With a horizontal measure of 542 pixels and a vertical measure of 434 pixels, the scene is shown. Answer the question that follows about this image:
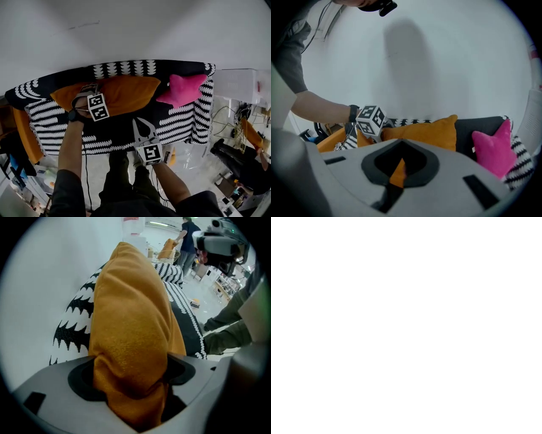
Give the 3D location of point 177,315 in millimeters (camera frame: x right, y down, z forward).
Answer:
(301, -53, 406)

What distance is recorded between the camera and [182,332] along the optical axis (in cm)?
34.9

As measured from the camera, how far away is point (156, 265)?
47.2cm

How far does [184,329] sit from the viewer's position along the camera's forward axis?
1.172ft

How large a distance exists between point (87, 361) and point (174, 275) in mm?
850

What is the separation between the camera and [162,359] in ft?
0.20

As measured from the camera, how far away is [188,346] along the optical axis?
1.008 feet

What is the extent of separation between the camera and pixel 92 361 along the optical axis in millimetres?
63

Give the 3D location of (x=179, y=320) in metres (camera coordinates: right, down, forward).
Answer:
(0.307, -0.022, 0.390)

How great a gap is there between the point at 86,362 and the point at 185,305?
661 mm

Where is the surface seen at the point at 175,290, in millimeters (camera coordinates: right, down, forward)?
(408, -332, 539)

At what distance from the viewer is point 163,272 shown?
1.660 ft

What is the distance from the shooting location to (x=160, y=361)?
6.2 centimetres

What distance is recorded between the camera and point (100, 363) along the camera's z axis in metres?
0.06
